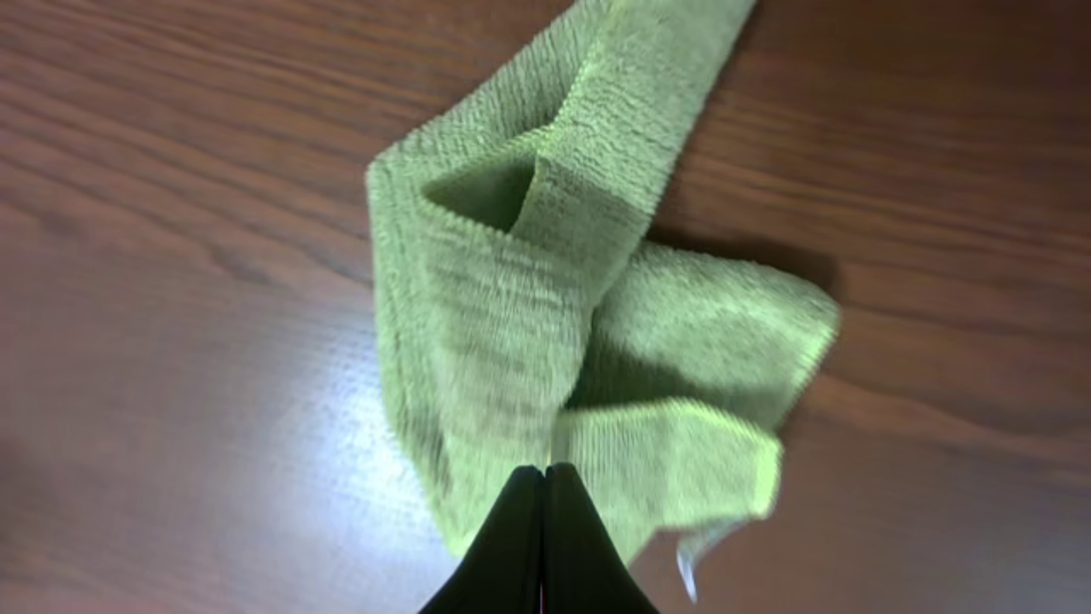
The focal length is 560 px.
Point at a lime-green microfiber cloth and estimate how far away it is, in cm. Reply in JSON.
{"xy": [660, 335], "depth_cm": 20.4}
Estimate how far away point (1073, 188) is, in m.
0.190
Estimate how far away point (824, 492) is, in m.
0.222
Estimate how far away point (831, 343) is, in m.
0.210
